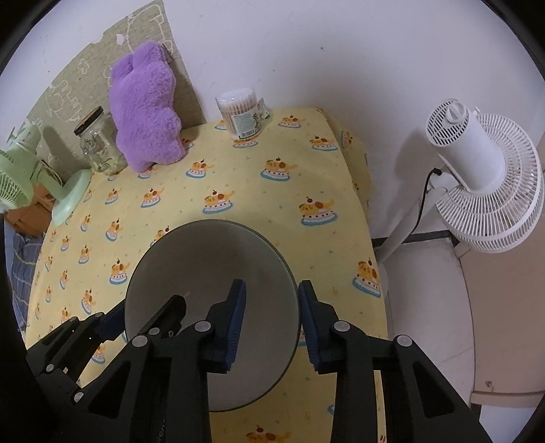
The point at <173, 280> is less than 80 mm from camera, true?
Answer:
No
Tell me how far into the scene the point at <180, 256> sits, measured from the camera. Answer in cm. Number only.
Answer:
14.8
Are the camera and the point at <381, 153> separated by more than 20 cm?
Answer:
Yes
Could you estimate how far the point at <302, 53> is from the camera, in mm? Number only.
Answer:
242
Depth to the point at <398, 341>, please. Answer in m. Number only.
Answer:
0.063
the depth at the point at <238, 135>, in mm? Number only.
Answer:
288
